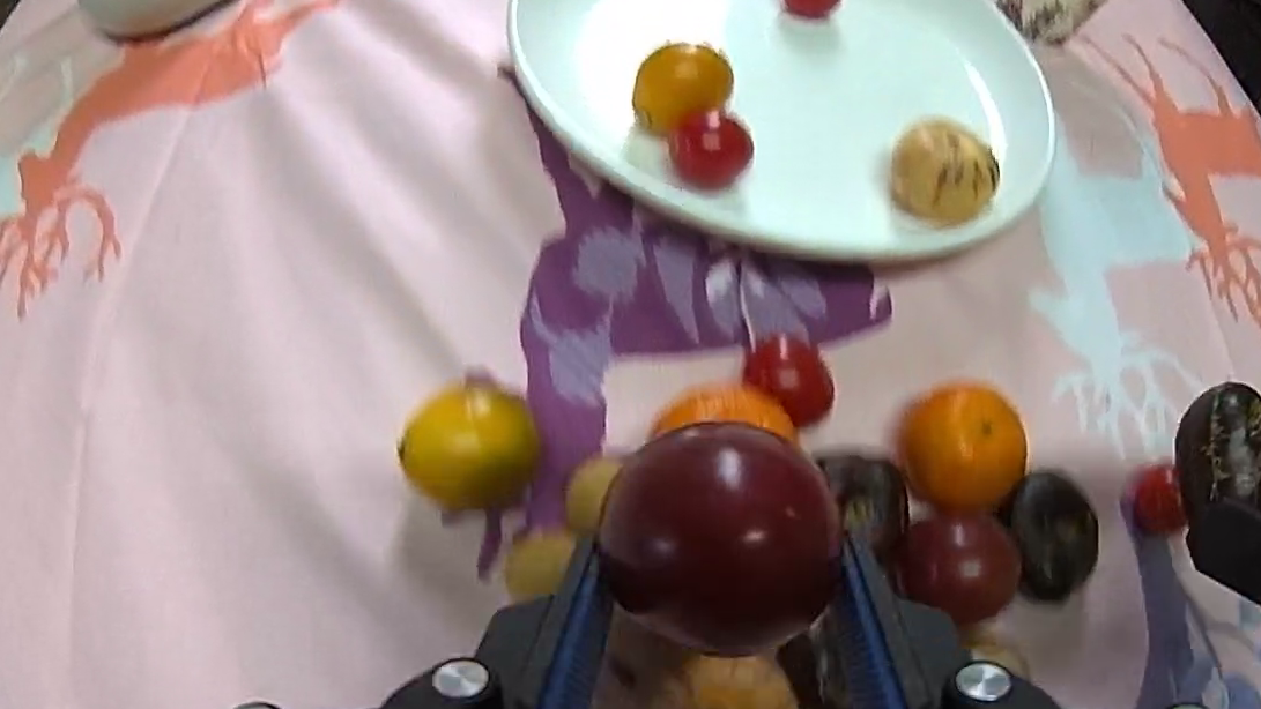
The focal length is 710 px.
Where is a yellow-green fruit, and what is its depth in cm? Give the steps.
Position in the image: (472, 442)
Edge pixels: (469, 383), (469, 509)
Size in the image = 509 - 383 = 126 px
Physical size ≈ 3.7 cm
Depth = focal length × physical size / size in the image = 710 × 3.7 / 126 = 20.8 cm
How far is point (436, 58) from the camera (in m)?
0.283
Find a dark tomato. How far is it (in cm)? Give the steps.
Position in the image: (779, 365)
Edge pixels: (757, 345), (830, 407)
Size in the image = √((830 - 757)² + (407 - 345)²) = 96 px
Physical size ≈ 3.1 cm
Depth = focal length × physical size / size in the image = 710 × 3.1 / 96 = 22.9 cm
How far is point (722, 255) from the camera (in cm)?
26.9
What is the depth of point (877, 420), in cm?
25.3
